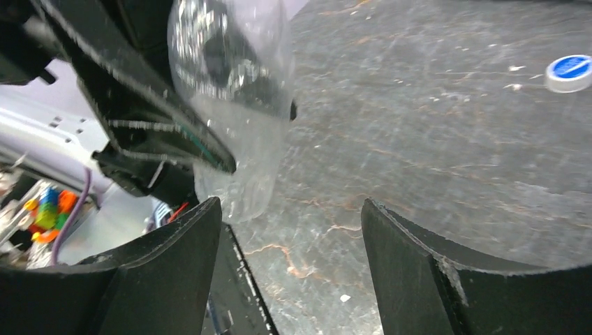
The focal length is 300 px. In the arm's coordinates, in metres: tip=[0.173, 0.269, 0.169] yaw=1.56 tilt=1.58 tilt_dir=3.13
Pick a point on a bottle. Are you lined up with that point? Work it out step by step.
Bottle: at (231, 58)
Spot straight below the gripper: (395, 289)
Offset right in the picture: about 0.007 m, after correcting for the viewing angle (in raw pixels, the point is left of the landing spot)
Offset up in the picture: about 0.041 m
Picture right, in the arm's axes = (cos(yaw), sin(yaw)) = (cos(1.56), sin(1.56)) = (0.011, 1.000)
Picture up, in the arm's axes = (-sin(yaw), cos(yaw)) = (-1.000, 0.011)
Move = offset right * picture right + offset up * picture up = 0.007 * (0.011, 1.000) + 0.041 * (-1.000, 0.011) = (-0.041, 0.007) m
Goal = tip + move = (0.173, 0.269) + (-0.041, 0.007) = (0.132, 0.276) m
Length of the move = sqrt((-0.041)^2 + 0.007^2) = 0.042 m
Lined up (within 0.02 m)? 0.042 >= 0.02, so no
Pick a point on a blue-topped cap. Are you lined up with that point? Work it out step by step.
Blue-topped cap: at (568, 76)
Spot straight below the gripper: (395, 289)
Offset right in the picture: about 0.184 m
Offset up in the picture: about 0.136 m
Picture right, in the arm's axes = (cos(yaw), sin(yaw)) = (cos(1.56), sin(1.56)) = (0.011, 1.000)
Picture up, in the arm's axes = (-sin(yaw), cos(yaw)) = (-1.000, 0.011)
Move = offset right * picture right + offset up * picture up = 0.184 * (0.011, 1.000) + 0.136 * (-1.000, 0.011) = (-0.134, 0.185) m
Goal = tip + move = (0.173, 0.269) + (-0.134, 0.185) = (0.039, 0.454) m
Length of the move = sqrt((-0.134)^2 + 0.185^2) = 0.228 m
Lined up (within 0.02 m)? 0.228 >= 0.02, so no
